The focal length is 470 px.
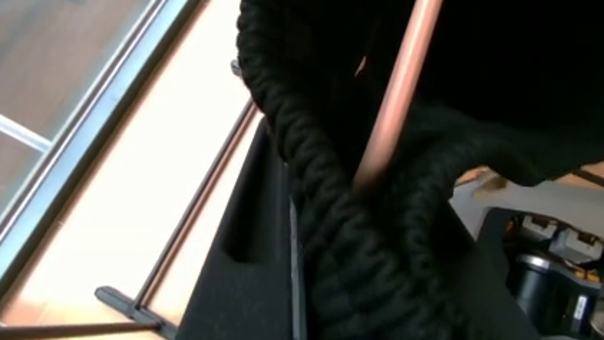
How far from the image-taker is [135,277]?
1.238 m

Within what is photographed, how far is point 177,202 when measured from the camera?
50.82 inches

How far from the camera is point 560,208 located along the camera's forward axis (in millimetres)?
1029

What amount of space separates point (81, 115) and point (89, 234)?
34.7 centimetres

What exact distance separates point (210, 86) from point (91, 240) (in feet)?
1.795

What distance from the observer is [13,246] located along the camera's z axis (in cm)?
123.8

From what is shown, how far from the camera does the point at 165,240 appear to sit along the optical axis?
49.68 inches

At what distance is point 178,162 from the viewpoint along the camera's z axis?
1328mm

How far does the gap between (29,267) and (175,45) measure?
2.513 feet

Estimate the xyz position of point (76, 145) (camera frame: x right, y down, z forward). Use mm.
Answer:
(-640, -69, 1318)

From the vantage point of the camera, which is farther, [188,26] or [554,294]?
[188,26]

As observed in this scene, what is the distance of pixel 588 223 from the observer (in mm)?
1005

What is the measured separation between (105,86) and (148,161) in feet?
0.885

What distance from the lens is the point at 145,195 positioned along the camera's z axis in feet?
4.282

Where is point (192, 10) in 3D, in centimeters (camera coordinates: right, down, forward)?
(-34.9, -51.4, 147.8)

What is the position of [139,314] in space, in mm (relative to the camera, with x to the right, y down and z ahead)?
(-406, 364, 1189)

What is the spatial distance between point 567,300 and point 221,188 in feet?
2.822

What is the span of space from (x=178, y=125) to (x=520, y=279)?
971 mm

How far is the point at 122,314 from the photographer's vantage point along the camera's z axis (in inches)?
47.23

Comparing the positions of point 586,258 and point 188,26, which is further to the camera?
point 188,26
